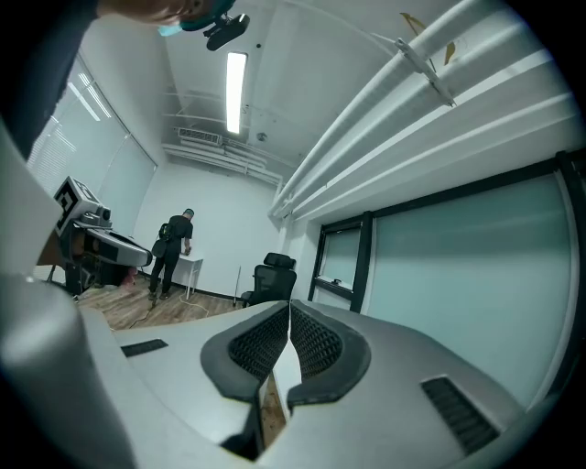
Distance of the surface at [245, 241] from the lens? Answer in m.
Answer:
2.895 meters.
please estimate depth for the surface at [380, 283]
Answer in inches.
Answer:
44.2 inches.
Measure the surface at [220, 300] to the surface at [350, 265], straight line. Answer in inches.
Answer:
98.2 inches.
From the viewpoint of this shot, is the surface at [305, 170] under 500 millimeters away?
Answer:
No.
